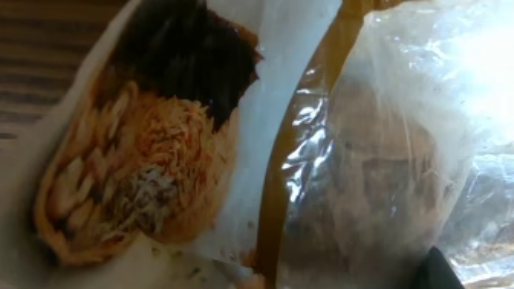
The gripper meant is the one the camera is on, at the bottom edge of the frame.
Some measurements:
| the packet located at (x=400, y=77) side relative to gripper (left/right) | Right. |
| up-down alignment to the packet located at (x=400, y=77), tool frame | Up: 3.9 cm. |
